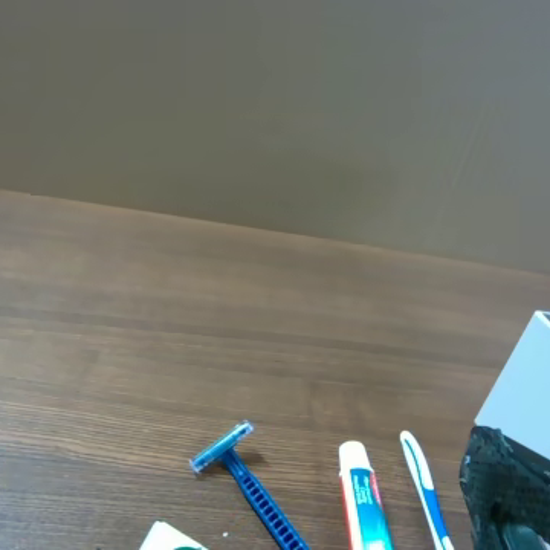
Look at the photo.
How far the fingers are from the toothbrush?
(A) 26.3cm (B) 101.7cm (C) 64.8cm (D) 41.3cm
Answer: (A) 26.3cm
